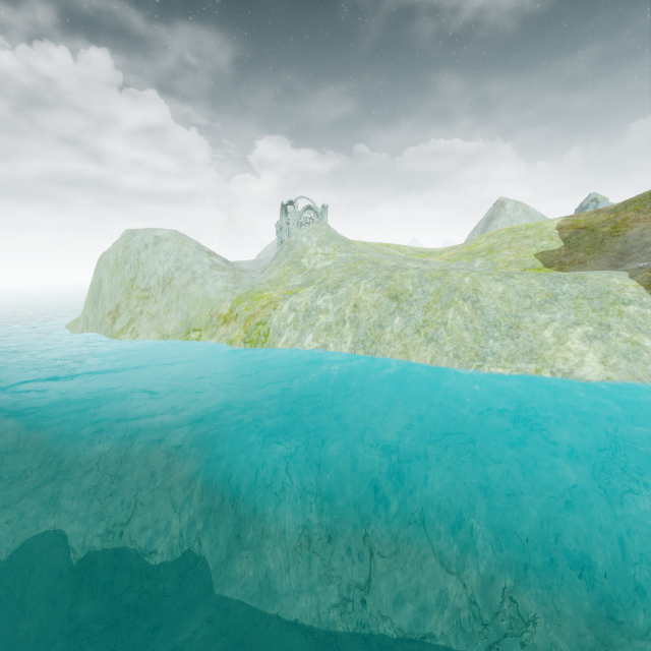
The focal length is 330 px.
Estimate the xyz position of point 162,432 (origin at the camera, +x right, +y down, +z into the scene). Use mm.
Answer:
(-8605, 5656, 17156)

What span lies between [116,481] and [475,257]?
25.8 meters

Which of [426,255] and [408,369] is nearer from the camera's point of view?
[408,369]

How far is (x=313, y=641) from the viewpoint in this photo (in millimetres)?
9195

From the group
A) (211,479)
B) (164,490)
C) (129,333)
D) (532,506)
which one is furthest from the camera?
(129,333)

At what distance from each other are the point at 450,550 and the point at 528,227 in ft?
80.2

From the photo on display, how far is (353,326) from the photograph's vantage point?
1727 centimetres

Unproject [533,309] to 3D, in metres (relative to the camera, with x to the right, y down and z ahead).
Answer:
(9.05, -0.69, 14.16)

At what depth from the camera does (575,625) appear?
7.96 meters

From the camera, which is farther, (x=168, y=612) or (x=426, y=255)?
(x=426, y=255)

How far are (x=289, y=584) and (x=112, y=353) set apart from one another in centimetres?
1909

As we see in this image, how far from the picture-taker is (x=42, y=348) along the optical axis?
93.1ft

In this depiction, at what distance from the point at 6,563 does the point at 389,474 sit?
16060 millimetres

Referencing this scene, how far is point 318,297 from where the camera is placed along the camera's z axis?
1931cm

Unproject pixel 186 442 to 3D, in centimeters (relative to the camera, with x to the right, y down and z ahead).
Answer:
(-694, 587, 1627)

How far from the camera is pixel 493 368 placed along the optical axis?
12625 millimetres

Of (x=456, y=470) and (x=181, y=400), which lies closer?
(x=456, y=470)

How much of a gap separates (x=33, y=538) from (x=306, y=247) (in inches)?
864

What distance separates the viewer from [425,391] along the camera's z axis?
43.2ft

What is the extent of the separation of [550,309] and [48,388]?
94.6ft

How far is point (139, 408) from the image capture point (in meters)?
18.2

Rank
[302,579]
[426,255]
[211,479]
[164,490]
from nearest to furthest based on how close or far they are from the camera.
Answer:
[302,579] < [211,479] < [164,490] < [426,255]

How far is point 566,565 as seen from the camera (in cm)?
850
